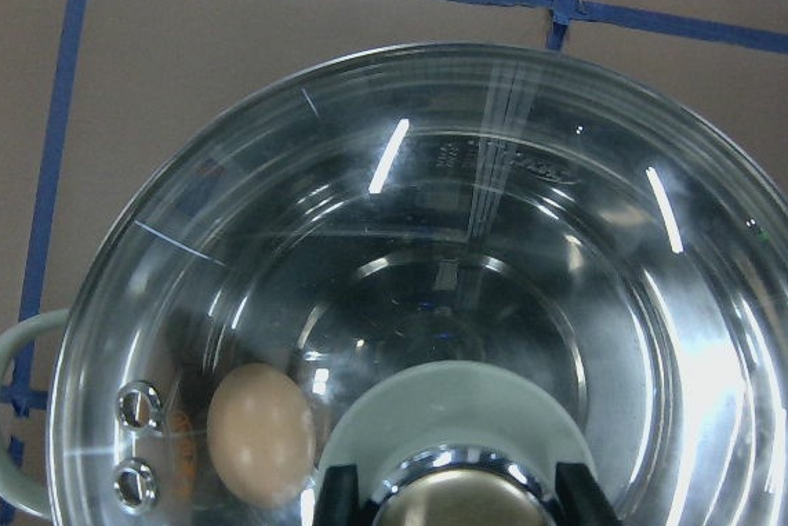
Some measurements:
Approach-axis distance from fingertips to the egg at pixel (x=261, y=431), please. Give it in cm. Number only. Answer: 6.4
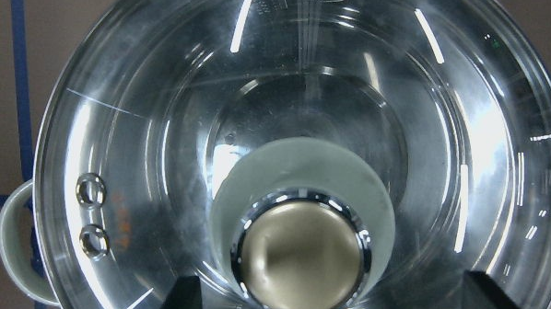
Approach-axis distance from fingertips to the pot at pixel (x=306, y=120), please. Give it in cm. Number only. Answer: 13.0
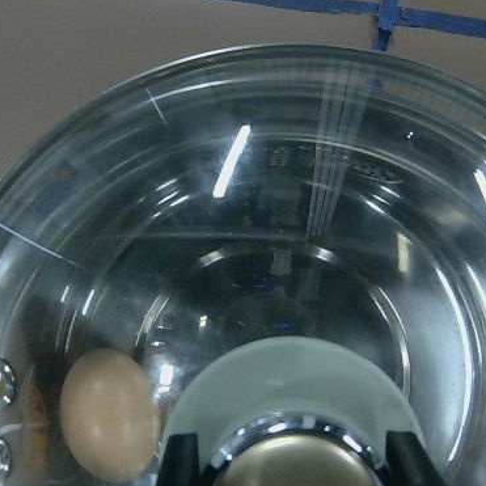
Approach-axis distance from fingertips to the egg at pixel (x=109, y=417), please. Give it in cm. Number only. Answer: 7.4
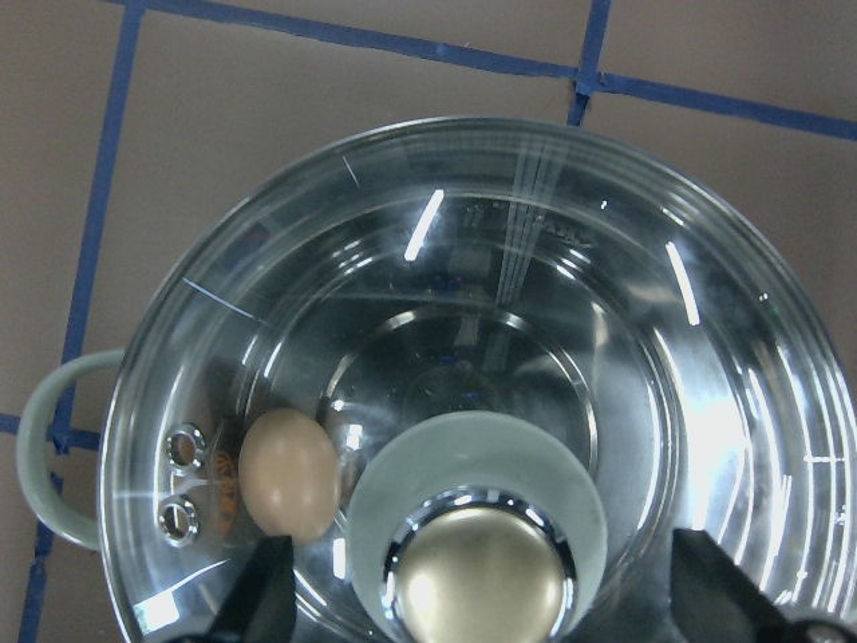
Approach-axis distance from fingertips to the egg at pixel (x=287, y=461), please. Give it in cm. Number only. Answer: 9.8
